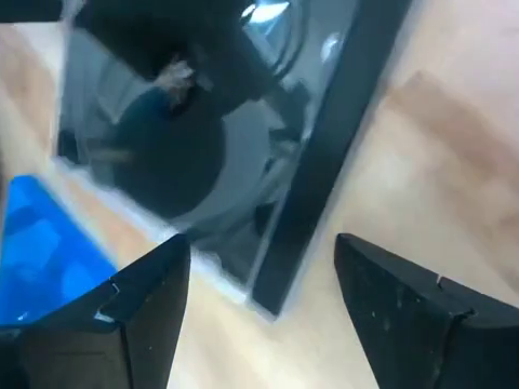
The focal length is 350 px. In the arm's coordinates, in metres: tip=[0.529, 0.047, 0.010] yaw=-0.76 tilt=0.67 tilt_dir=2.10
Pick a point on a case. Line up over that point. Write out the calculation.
Case: at (270, 297)
Spot straight below the gripper: (298, 241)
Gap right in the picture ~ -0.010 m
Gap up in the picture ~ -0.025 m
Picture right, in the arm's axes = (cos(yaw), sin(yaw)) = (cos(-0.76), sin(-0.76)) = (0.725, -0.689)
Picture up, in the arm's axes = (-sin(yaw), cos(yaw)) = (0.689, 0.725)
Move = gap right * picture right + gap up * picture up = -0.010 * (0.725, -0.689) + (-0.025) * (0.689, 0.725) = (-0.024, -0.011) m
New position = tip + move = (0.529, 0.047) + (-0.024, -0.011) = (0.505, 0.036) m
Length of the move = sqrt((-0.024)**2 + (-0.011)**2) = 0.026 m
Lined up already (within 0.02 m)? 0.026 >= 0.02, so no
